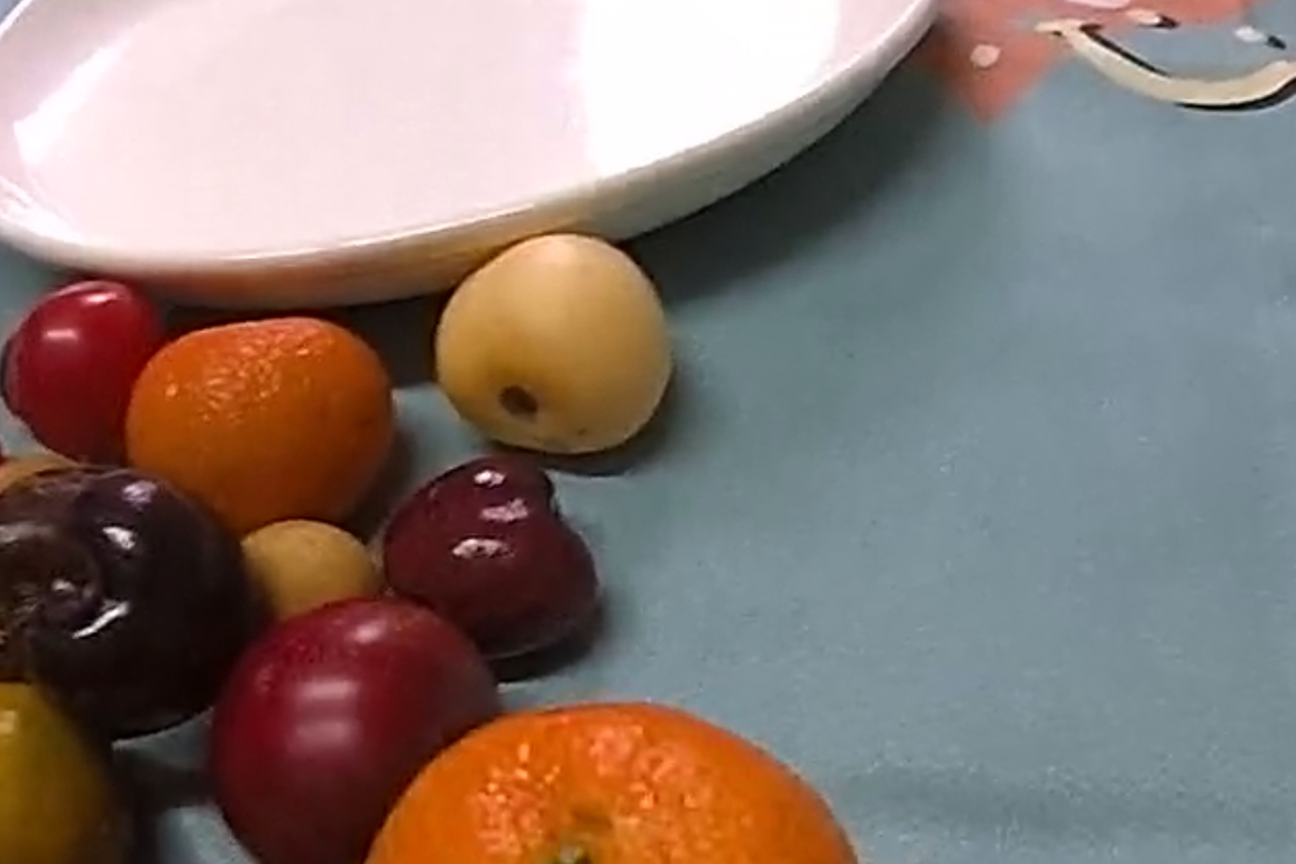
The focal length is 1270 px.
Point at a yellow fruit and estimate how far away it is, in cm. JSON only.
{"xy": [557, 356], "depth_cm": 20.1}
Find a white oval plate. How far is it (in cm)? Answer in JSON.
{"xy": [408, 38], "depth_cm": 31.0}
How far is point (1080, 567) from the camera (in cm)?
19.0
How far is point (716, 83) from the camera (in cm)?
27.5
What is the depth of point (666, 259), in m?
0.248
